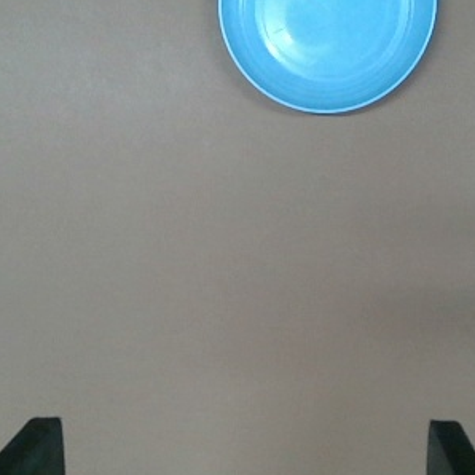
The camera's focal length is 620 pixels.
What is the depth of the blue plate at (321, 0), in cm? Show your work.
Actual span ~ 19.9 cm
Endpoints: (219, 0), (435, 0)
Span in the image = 435 - 219 = 216 px
Distance from the camera = focal length * actual span / span in the image = 620 * 19.9 / 216 = 57.1 cm
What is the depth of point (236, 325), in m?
0.637
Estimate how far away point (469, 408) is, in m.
0.636
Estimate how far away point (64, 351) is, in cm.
65.1
